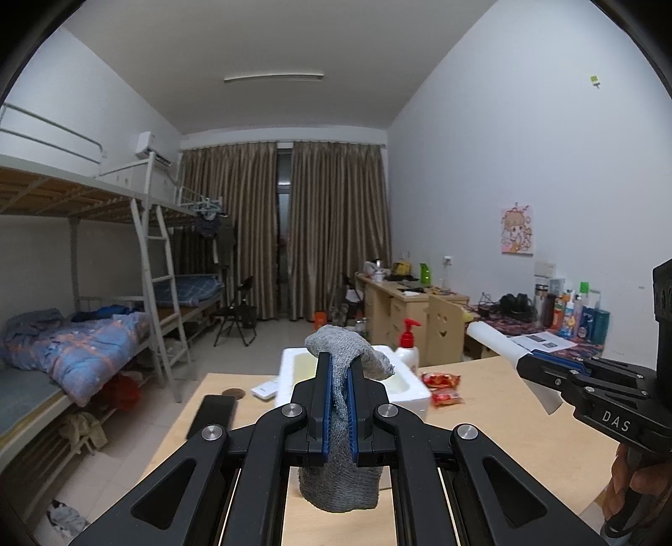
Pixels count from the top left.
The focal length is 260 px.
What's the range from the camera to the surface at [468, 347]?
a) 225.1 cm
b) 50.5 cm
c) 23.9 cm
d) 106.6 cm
d
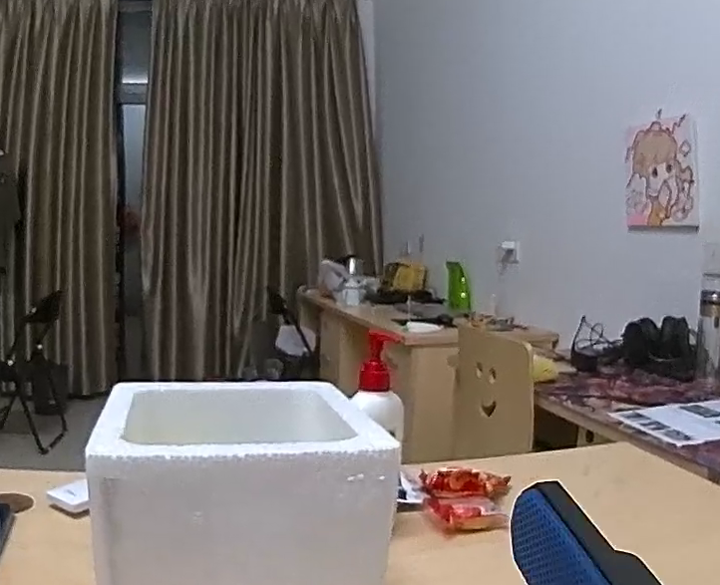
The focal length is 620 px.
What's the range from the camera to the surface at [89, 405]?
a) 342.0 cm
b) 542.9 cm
a
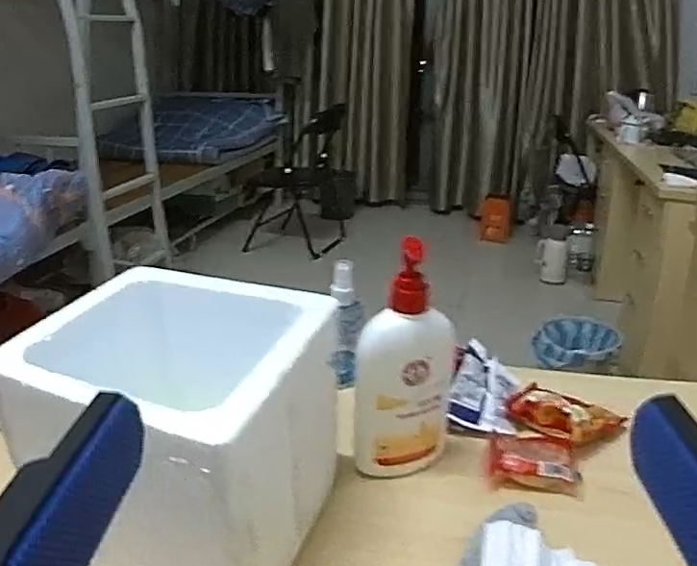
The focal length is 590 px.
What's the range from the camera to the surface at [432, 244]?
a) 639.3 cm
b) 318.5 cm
b
